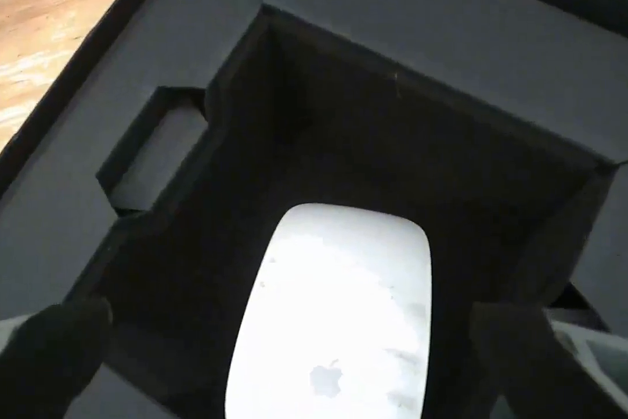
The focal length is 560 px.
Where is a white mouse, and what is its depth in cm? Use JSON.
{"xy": [331, 350], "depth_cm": 16.4}
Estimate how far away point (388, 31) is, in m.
0.18
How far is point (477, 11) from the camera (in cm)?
17.7
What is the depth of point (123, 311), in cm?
18.8
